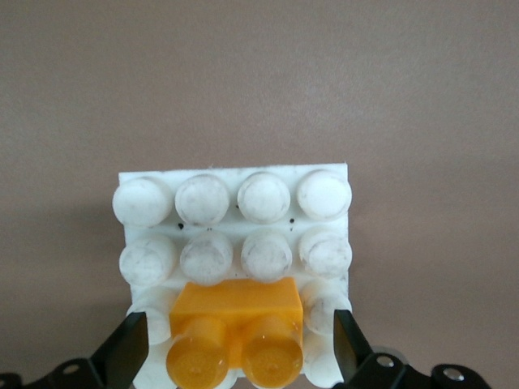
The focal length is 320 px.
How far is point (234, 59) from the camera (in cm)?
17.0
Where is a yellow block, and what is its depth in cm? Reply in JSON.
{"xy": [235, 323], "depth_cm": 14.4}
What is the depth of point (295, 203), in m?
0.170
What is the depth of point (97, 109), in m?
0.172
